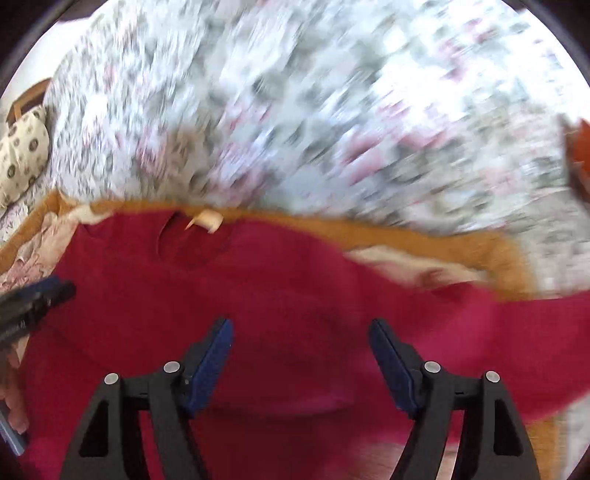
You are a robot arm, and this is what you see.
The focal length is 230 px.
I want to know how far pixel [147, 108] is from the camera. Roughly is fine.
251 mm
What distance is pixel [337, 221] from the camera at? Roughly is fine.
276 mm
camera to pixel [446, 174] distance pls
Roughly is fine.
225 mm
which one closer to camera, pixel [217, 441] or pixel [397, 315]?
pixel [217, 441]
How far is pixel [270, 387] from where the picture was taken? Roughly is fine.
122 mm
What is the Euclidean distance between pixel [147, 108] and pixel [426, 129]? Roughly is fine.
419 mm
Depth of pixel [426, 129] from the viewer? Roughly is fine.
211 mm
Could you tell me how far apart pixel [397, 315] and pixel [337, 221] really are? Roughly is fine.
157 mm
